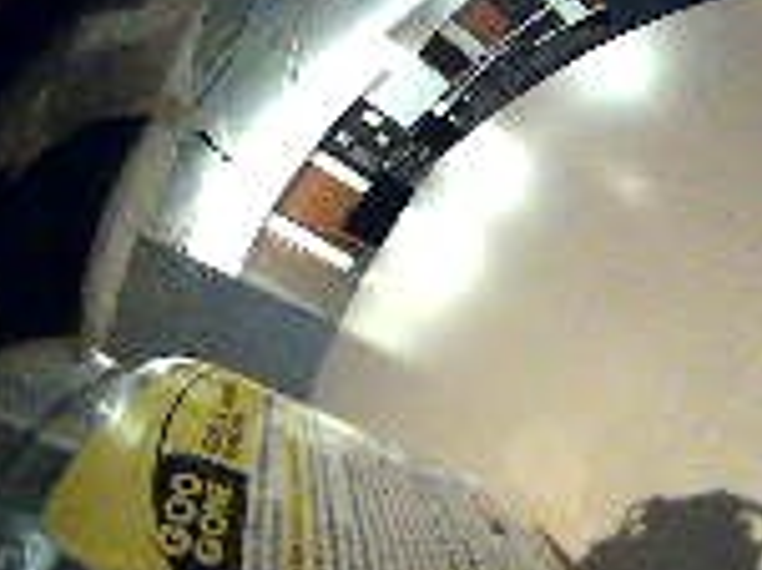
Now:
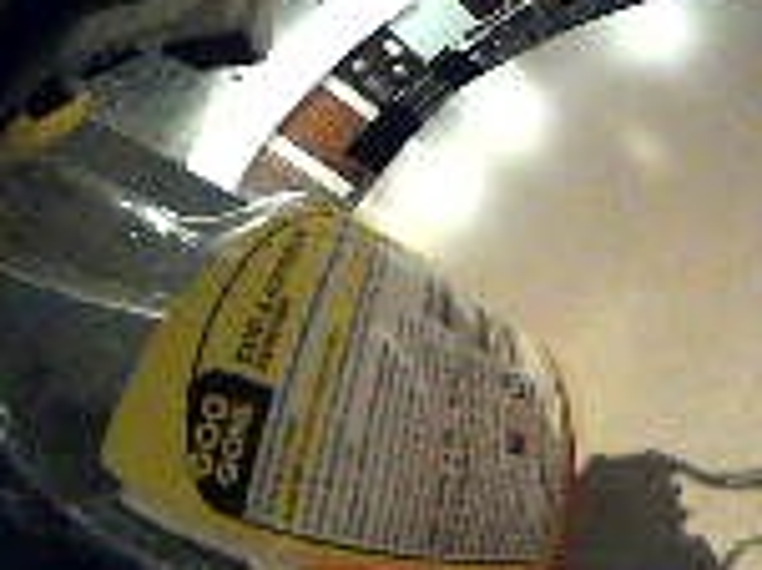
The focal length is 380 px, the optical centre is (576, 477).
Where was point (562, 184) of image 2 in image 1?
[562, 236]
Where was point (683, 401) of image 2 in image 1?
[732, 446]
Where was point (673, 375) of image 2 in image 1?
[716, 420]
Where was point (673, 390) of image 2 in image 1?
[719, 436]
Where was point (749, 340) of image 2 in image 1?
out of view
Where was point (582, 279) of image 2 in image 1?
[601, 331]
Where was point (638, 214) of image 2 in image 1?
[647, 257]
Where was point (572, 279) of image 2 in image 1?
[591, 332]
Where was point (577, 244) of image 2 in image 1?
[590, 295]
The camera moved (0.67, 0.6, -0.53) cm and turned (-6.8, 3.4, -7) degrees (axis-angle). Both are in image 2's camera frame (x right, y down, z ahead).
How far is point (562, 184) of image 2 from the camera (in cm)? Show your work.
In image 1: (562, 236)
Lens distortion: too large to triangulate
Depth by eye ≈ 17.0 cm
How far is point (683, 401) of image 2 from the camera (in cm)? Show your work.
In image 1: (732, 446)
Lens distortion: small
Corrected for the turn = (732, 446) rotated by (6.8, -3.4, 7) degrees = (714, 419)
Shift in x = 714 - 683 = 31 px
Pixels from centre = 714 - 576 = 138 px
Depth = (focal length · move right - pixels from centre · move ahead) / shift = (380 · 0.67 - 138 · (-0.53)) / 31 = (254.6 - (-73.14)) / 31 = 327.74 / 31 = 10.6 cm
